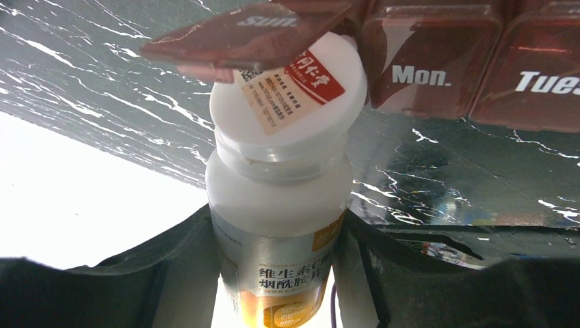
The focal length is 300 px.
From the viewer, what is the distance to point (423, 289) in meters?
0.051

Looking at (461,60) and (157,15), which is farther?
(157,15)

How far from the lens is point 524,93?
7.1 cm

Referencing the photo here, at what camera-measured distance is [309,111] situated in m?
0.073

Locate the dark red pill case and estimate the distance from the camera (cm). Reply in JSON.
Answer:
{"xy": [438, 61], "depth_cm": 7.1}

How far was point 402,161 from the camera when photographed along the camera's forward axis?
7.10 inches

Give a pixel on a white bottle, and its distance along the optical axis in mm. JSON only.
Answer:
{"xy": [277, 184], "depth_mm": 85}

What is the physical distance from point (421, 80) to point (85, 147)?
0.628 meters

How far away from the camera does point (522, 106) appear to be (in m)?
0.075

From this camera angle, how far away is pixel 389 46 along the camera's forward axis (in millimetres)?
73

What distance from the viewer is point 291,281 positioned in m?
0.107

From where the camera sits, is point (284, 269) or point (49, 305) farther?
point (284, 269)

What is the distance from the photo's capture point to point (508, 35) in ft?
0.197

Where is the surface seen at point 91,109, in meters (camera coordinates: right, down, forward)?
(-0.198, -0.059, 0.301)

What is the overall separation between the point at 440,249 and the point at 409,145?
0.264 metres

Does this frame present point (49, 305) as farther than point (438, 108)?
No

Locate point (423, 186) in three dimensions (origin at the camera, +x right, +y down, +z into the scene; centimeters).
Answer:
(9.6, 1.3, 20.5)

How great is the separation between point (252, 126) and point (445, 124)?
0.100 metres

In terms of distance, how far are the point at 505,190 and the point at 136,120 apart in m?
0.303
